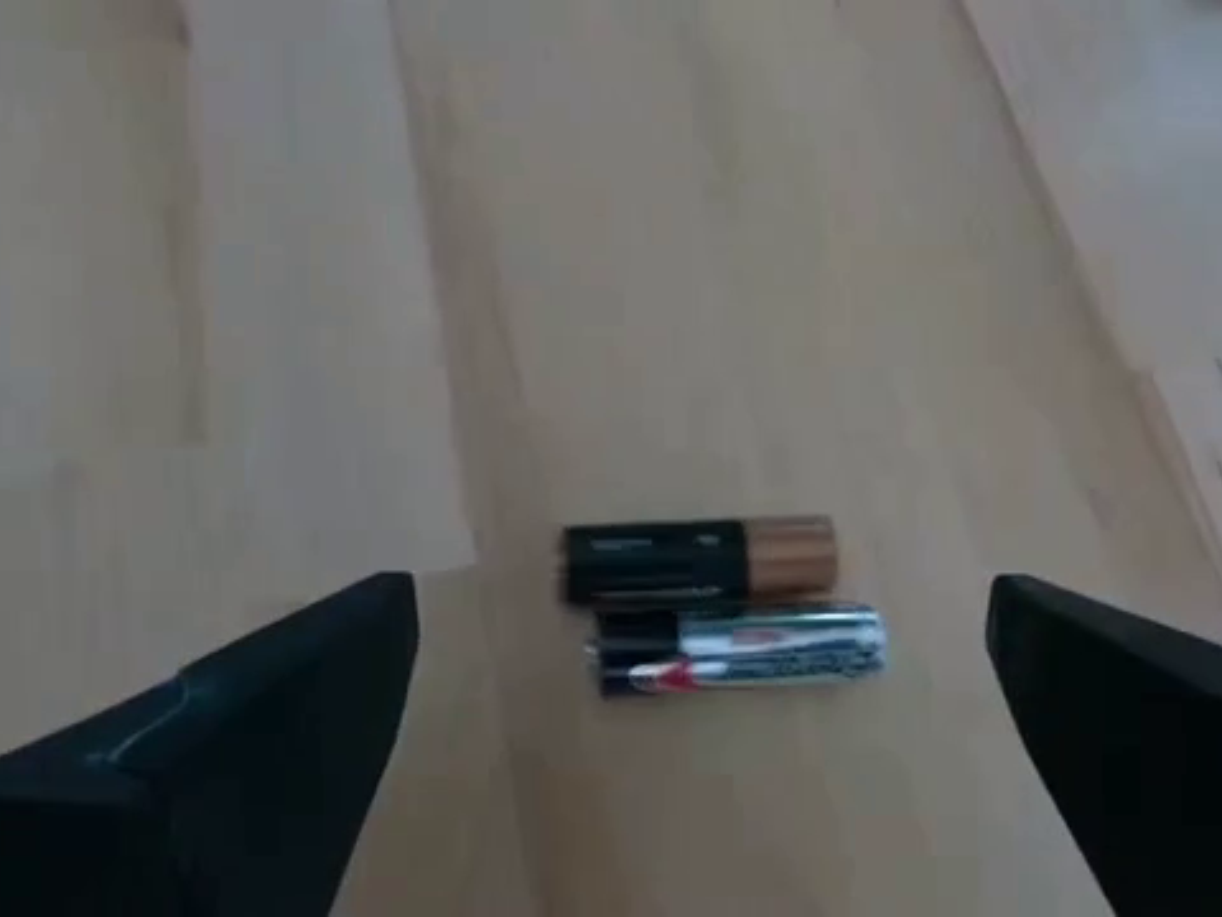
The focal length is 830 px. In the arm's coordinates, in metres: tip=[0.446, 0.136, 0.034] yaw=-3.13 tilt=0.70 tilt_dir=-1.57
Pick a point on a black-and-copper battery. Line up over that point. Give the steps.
Black-and-copper battery: pixel (698, 559)
Where the gripper would land: (678, 636)
Gap right in the image ≈ 0.004 m
Gap up in the image ≈ 0.013 m
Image right, in the arm's axes = (cos(yaw), sin(yaw)) = (cos(-3.13), sin(-3.13)) = (-1.000, -0.012)
Image up, in the arm's axes = (-sin(yaw), cos(yaw)) = (0.012, -1.000)
Move = gap right * image right + gap up * image up = 0.004 * (-1.000, -0.012) + 0.013 * (0.012, -1.000) = (-0.004, -0.013) m
Target = tip + move = (0.446, 0.136) + (-0.004, -0.013) = (0.442, 0.123) m
Length of the move = sqrt((-0.004)^2 + (-0.013)^2) = 0.014 m
Already lined up (within 0.02 m)? 0.014 < 0.02, so yes
